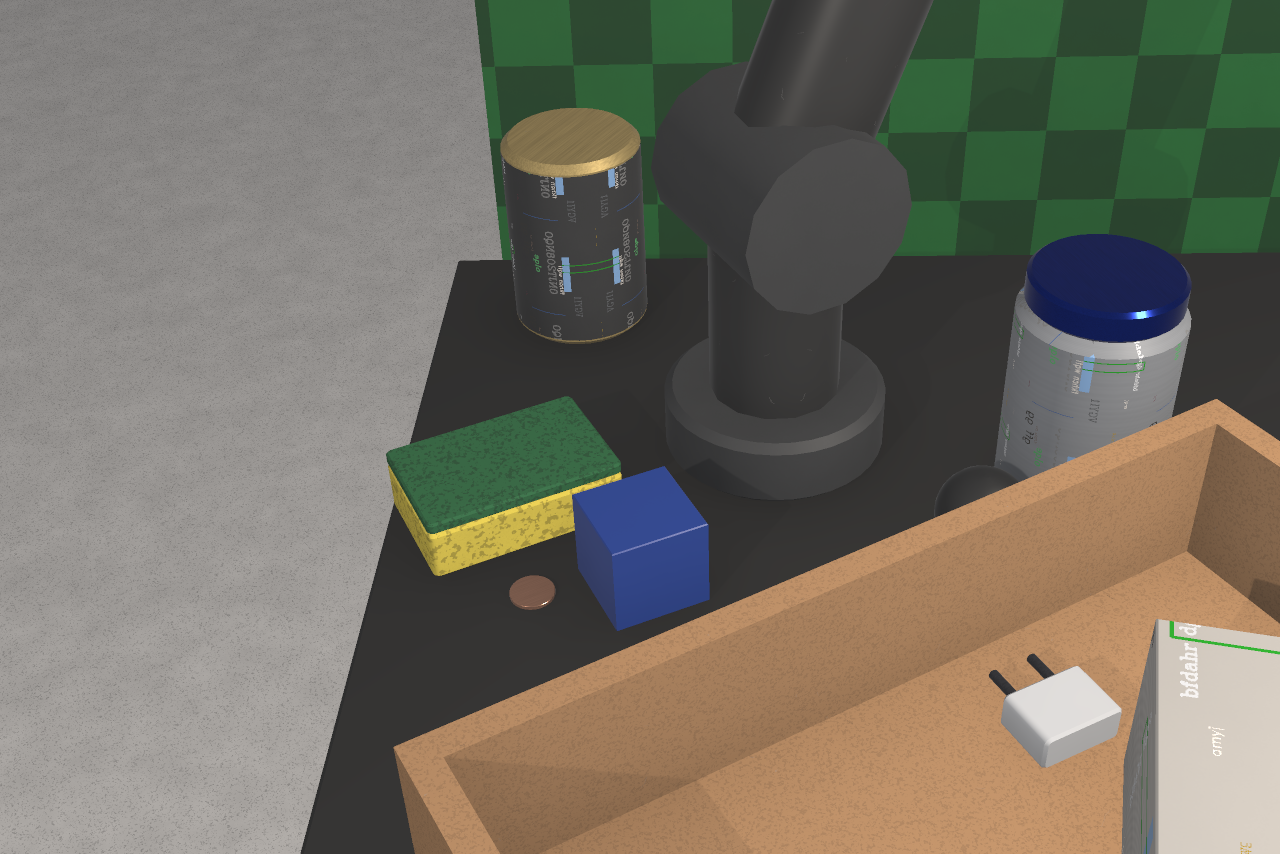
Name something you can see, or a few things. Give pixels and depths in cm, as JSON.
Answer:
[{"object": "charger", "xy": [1057, 713], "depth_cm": 59.8}, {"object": "can", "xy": [576, 224], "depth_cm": 80.0}]

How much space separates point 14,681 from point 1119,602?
62.15 inches

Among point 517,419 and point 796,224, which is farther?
point 517,419

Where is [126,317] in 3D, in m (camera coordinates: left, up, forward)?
(0.847, 0.181, 2.542)

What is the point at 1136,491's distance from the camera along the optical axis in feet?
2.123

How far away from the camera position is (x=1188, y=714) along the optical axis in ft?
1.692

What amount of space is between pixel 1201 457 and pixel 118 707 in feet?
4.940

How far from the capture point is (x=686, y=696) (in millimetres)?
569

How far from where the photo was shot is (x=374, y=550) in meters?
2.056

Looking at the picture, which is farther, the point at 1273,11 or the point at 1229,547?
the point at 1273,11

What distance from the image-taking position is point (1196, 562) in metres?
0.687

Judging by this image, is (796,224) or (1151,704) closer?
(1151,704)

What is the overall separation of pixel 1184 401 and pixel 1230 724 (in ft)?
1.012

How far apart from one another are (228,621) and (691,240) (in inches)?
41.39

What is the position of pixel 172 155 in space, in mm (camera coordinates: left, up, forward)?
(911, 529, 3005)

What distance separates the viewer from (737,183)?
0.649m

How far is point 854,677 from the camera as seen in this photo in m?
0.617

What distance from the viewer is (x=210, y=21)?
3538 mm
